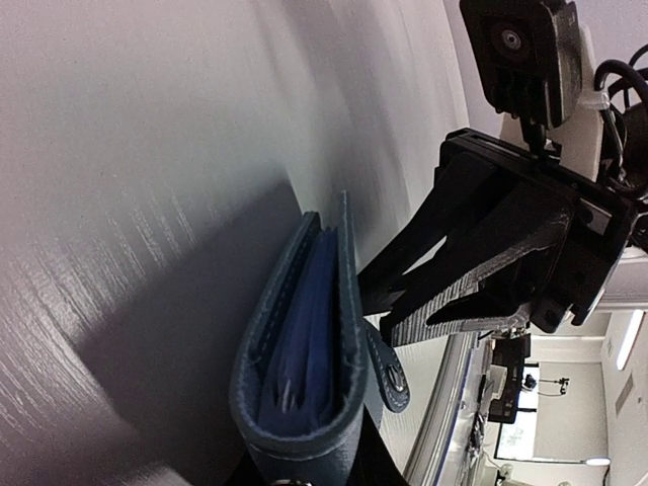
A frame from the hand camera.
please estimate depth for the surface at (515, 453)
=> 135.9 in or so.
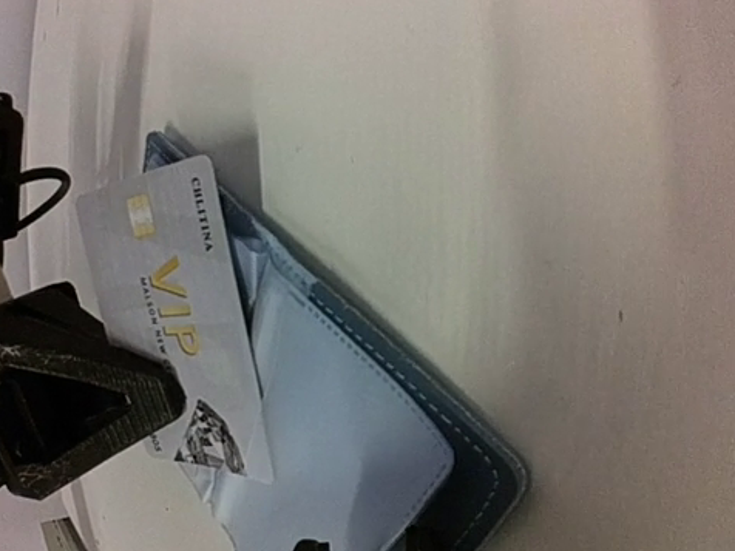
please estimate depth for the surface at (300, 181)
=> 4.6 in or so.
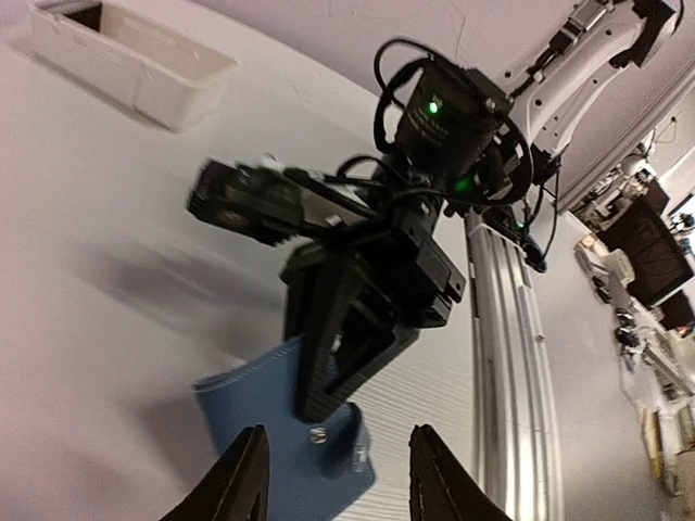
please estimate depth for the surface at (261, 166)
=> 6.7 in or so.
